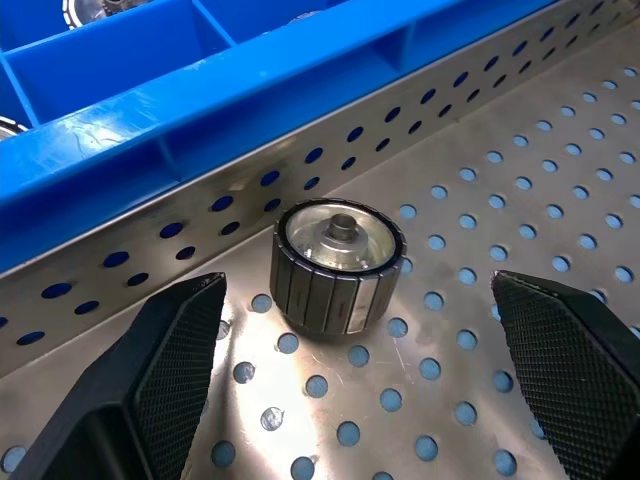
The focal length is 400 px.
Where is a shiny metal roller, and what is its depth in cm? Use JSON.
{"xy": [338, 250], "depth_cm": 10.8}
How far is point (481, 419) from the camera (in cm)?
11.3
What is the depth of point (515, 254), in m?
0.14
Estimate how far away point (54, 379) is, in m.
0.11
